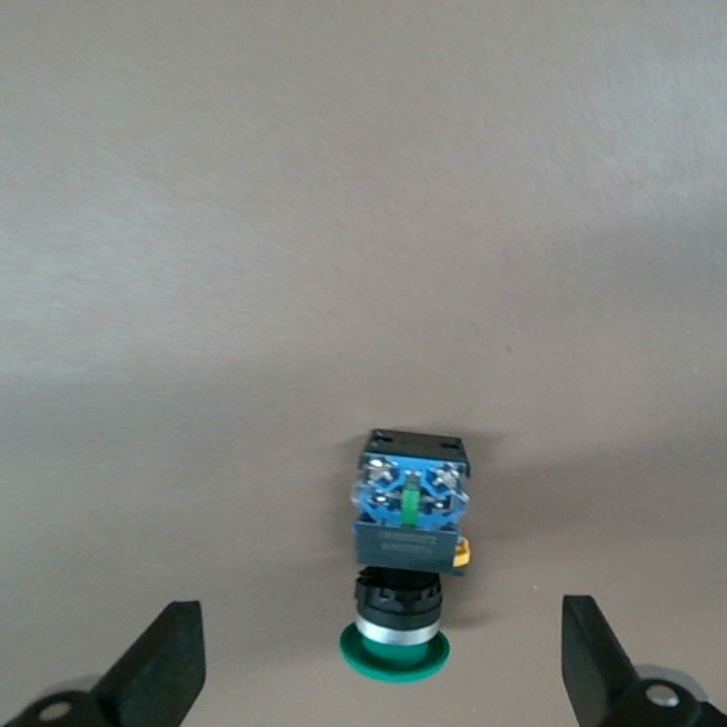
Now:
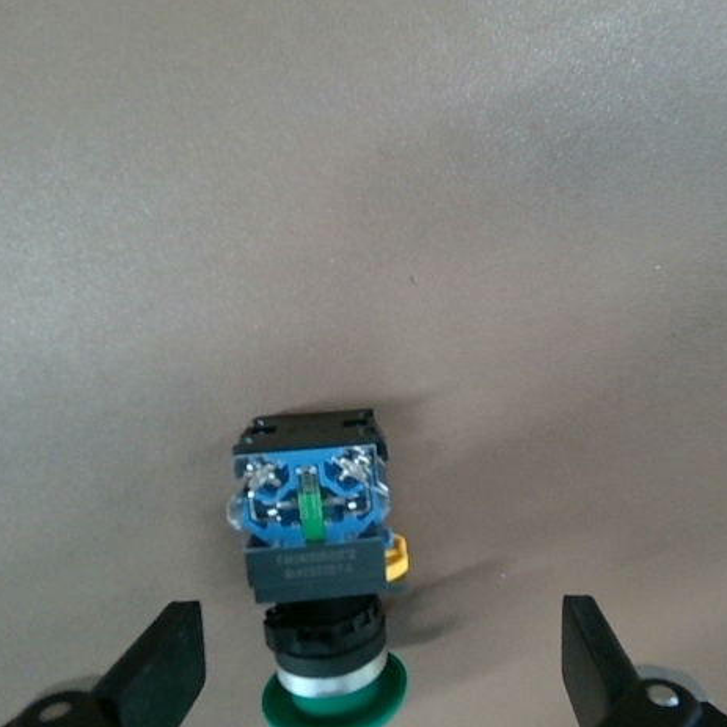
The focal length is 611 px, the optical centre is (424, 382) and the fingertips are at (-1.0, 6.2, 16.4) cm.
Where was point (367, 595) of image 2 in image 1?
[436, 575]
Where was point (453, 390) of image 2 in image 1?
[524, 434]
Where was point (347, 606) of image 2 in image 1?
[420, 580]
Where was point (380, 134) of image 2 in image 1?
[505, 240]
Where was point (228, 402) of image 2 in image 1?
[357, 414]
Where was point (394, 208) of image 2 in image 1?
[505, 295]
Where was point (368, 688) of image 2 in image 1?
[421, 646]
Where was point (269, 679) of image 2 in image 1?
[348, 625]
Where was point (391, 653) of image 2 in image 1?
[440, 630]
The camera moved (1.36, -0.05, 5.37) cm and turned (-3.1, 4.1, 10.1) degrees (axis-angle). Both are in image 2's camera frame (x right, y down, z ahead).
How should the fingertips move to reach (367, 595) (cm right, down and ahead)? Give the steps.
Match in image 1: (436, 575)
Lens distortion: small
With the camera's turn undone = (436, 575) rotated by (3.1, -4.1, -10.1) degrees = (423, 538)
Disparity in y = 538 - 595 = -57 px
Pixels from centre = 538 - 382 = 156 px
Depth = (focal length · move down - pixels from centre · move ahead) / disparity = (611 · (-0.05) - 156 · 5.37) / (-57) = (-30.55 - 837.72) / (-57) = -868.27 / (-57) = 15.2 cm
Right of the camera = (x - centre x) · depth / focal length = (367 - 424) · 15.2 / 611 = -1.4 cm
Down from the camera = (y - centre y) · depth / focal length = (595 - 382) · 15.2 / 611 = 5.3 cm
Offset = (right, down, depth) - fingertips = (-1.4, 5.3, 15.2) - (-1.0, 6.2, 16.4) = (-0.4, -0.9, -1.2) cm
Between the fingers? yes
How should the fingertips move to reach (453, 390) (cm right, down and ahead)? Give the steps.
Match in image 1: (524, 434)
Lens distortion: small
With the camera's turn undone = (524, 434) rotated by (3.1, -4.1, -10.1) degrees = (484, 386)
Disparity in x = 484 - 453 = 31 px
Pixels from centre = 484 - 424 = 60 px
Depth = (focal length · move right - pixels from centre · move ahead) / disparity = (611 · 1.36 - 60 · 5.37) / 31 = (830.96 - 322.2) / 31 = 508.76 / 31 = 16.4 cm
Right of the camera = (x - centre x) · depth / focal length = (453 - 424) · 16.4 / 611 = 0.8 cm
Down from the camera = (y - centre y) · depth / focal length = (390 - 382) · 16.4 / 611 = 0.2 cm
Offset = (right, down, depth) - fingertips = (0.8, 0.2, 16.4) - (-1.0, 6.2, 16.4) = (1.8, -6.0, 0.0) cm
Between the fingers? no
